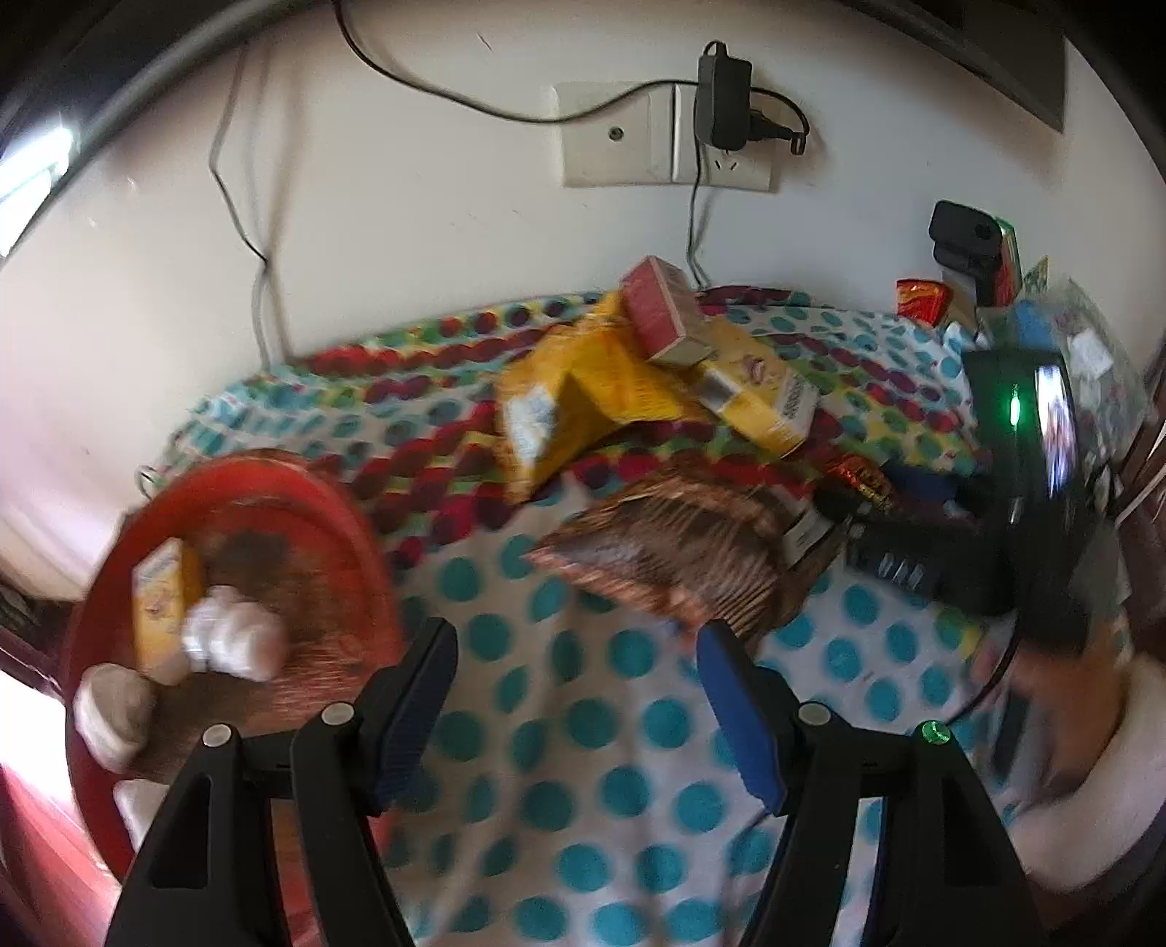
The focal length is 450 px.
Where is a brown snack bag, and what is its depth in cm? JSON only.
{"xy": [686, 547], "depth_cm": 16.8}
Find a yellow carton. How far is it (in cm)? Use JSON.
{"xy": [742, 382], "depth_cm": 24.0}
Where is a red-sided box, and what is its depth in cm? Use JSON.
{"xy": [662, 307], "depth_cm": 21.9}
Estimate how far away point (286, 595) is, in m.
0.223
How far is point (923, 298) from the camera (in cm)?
34.3
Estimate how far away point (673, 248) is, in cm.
32.6
